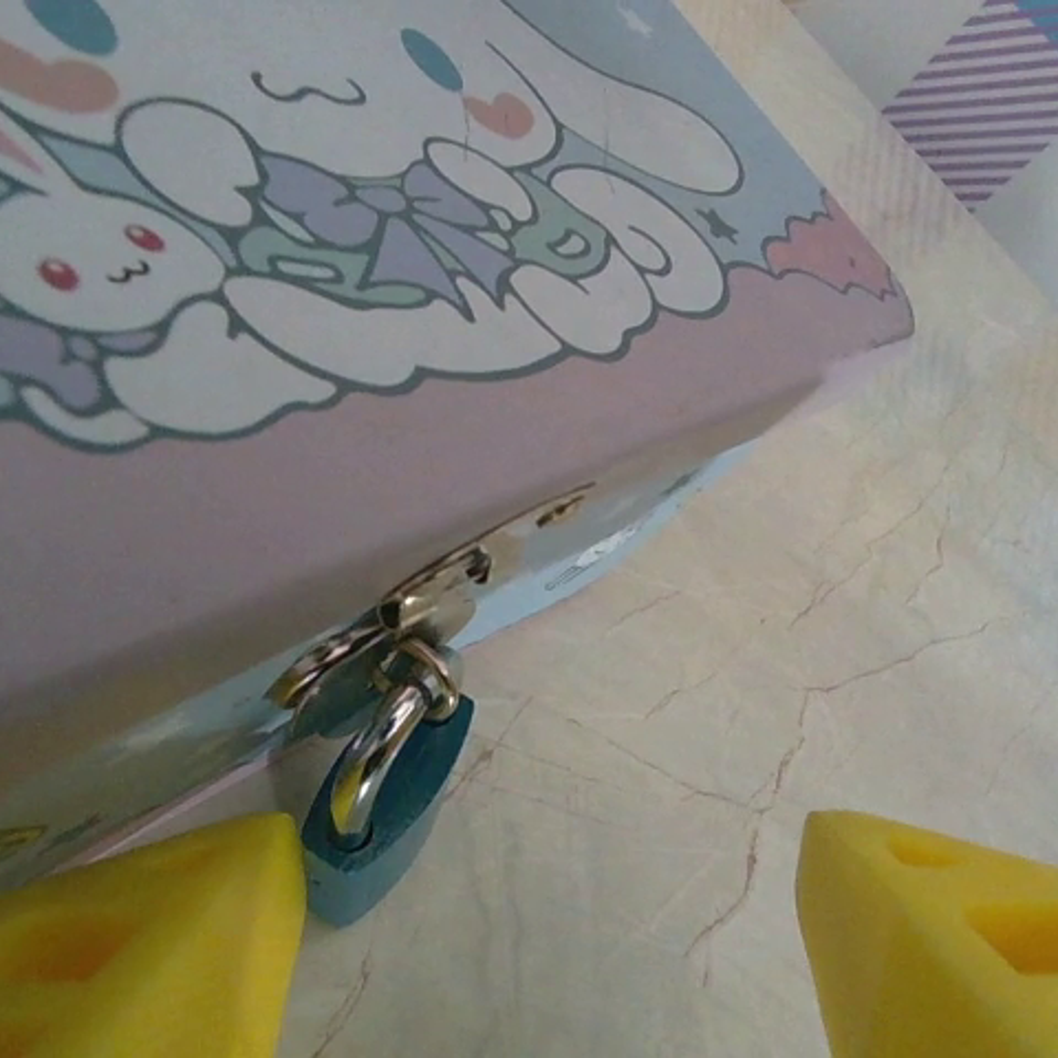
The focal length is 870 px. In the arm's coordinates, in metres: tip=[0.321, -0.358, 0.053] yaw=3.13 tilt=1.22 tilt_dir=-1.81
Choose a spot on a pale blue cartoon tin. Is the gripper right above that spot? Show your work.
Pale blue cartoon tin: pixel (294, 441)
Where the gripper would land: (415, 935)
Offset right in the image ≈ -0.044 m
Offset up in the image ≈ 0.003 m
Image right, in the arm's axes = (cos(yaw), sin(yaw)) = (cos(3.13), sin(3.13)) = (-1.000, 0.012)
Image up, in the arm's axes = (-sin(yaw), cos(yaw)) = (-0.012, -1.000)
Move = offset right * image right + offset up * image up = -0.044 * (-1.000, 0.012) + 0.003 * (-0.012, -1.000) = (0.044, -0.004) m
Goal = tip + move = (0.321, -0.358) + (0.044, -0.004) = (0.365, -0.362) m
Distance to move = sqrt(0.044^2 + (-0.004)^2) = 0.044 m
Lined up (within 0.02 m)? 0.044 >= 0.02, so no
